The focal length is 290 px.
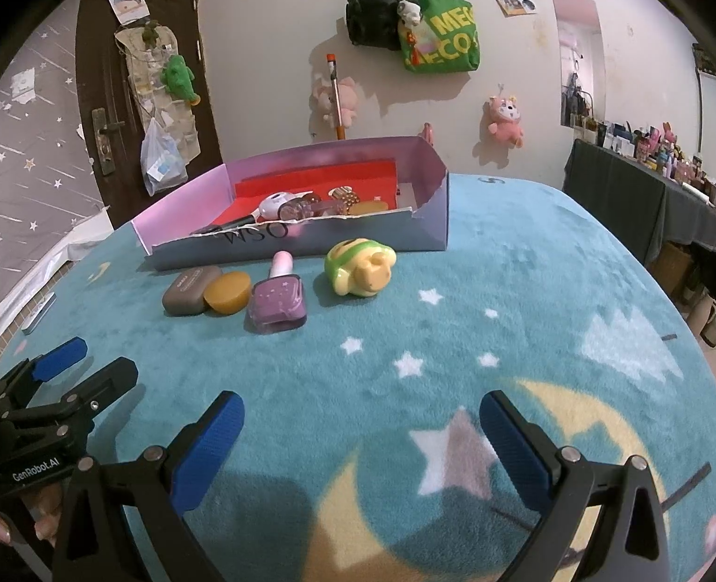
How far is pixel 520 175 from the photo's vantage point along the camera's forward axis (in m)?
1.182

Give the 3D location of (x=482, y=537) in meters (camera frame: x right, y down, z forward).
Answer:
(0.046, 0.090, 0.069)

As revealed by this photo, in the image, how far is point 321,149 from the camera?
1.255 ft

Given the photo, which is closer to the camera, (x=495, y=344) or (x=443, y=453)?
(x=443, y=453)

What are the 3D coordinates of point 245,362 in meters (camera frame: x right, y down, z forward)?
(-0.066, 0.041, 0.156)

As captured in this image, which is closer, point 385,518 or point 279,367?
point 385,518

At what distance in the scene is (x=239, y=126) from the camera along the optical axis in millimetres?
1216

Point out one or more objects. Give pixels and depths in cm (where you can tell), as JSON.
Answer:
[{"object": "glossy green toy", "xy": [360, 273], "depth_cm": 17.0}, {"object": "square glass polish bottle", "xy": [280, 296]}]

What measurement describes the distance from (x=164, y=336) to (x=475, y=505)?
226mm

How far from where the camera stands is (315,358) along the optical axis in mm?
153

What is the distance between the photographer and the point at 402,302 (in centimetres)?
18.2

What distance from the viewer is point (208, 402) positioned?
0.134 m

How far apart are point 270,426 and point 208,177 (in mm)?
385

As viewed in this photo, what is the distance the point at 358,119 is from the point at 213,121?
0.766 m

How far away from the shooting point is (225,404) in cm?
9.3

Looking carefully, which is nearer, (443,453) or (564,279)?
(443,453)

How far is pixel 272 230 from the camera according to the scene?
220 millimetres
